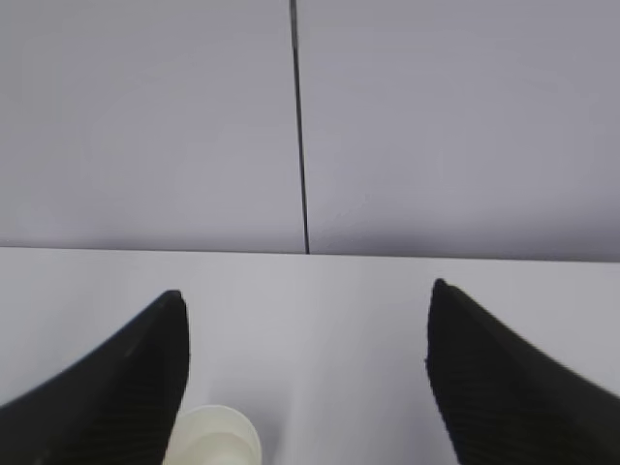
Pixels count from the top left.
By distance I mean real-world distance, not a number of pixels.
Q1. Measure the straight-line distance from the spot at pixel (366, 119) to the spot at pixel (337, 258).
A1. 164 mm

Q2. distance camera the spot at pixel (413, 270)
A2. Somewhere near 496 mm.

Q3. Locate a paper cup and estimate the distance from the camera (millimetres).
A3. (214, 439), 336 mm

